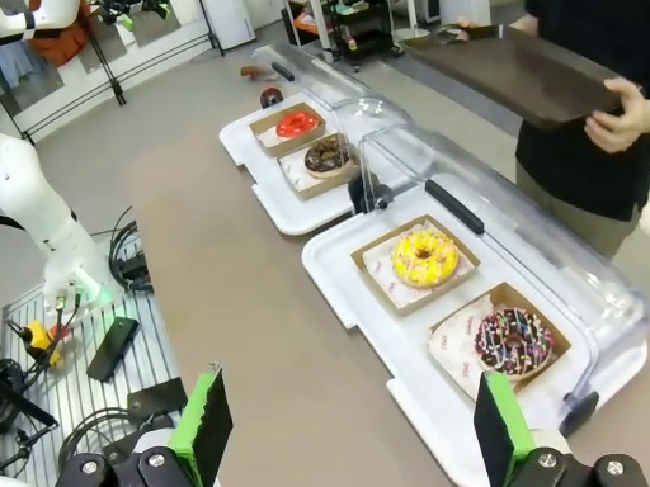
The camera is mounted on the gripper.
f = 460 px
Planning a pinch grasp on the donut at (427, 255): how wide is it? A rough figure will do. Spell it out.
nine centimetres
Looking at this photo, what's the depth of the box at (427, 296)? A rough figure will do. Spell it out.
sixty-two centimetres
